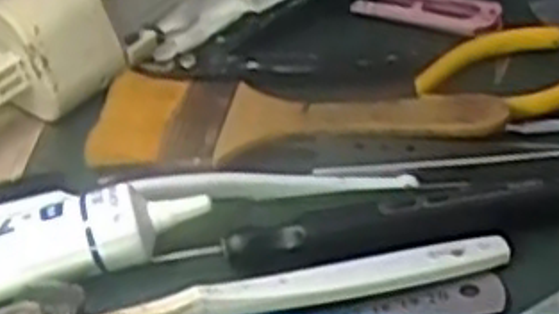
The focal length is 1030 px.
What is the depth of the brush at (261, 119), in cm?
42.2
